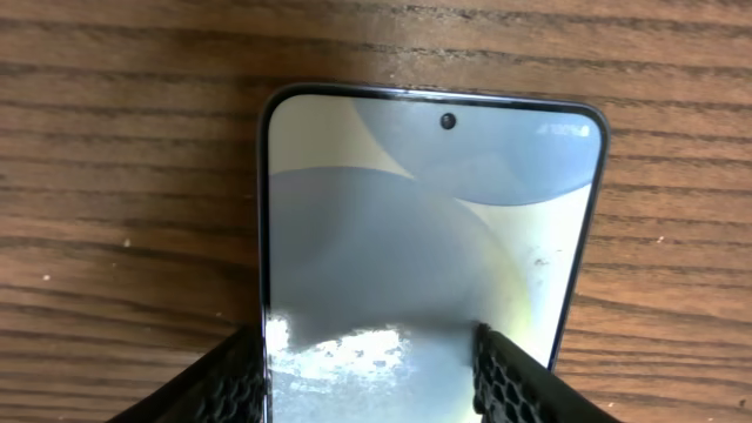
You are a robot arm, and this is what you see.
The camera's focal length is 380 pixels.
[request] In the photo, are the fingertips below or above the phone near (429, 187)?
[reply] Below.
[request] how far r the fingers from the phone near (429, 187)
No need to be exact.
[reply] Approximately 4 cm.
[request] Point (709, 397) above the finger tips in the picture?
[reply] No.
